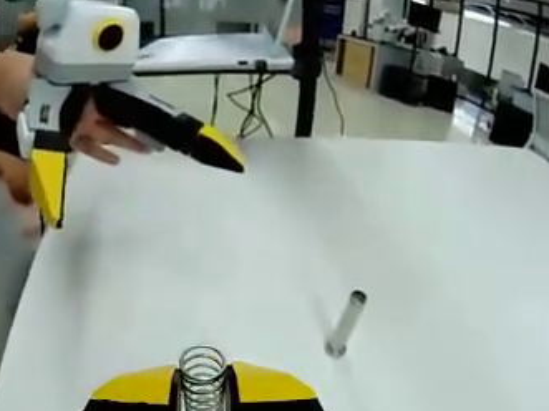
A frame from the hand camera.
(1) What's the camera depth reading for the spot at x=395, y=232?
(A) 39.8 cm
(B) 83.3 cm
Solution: (A)
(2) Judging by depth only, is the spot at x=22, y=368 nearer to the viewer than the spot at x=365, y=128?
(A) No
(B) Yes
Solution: (B)
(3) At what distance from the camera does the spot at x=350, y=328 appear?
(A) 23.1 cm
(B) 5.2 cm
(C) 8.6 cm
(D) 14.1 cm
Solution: (A)
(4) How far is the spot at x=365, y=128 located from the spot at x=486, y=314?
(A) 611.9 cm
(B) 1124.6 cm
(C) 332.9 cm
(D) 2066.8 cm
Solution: (C)
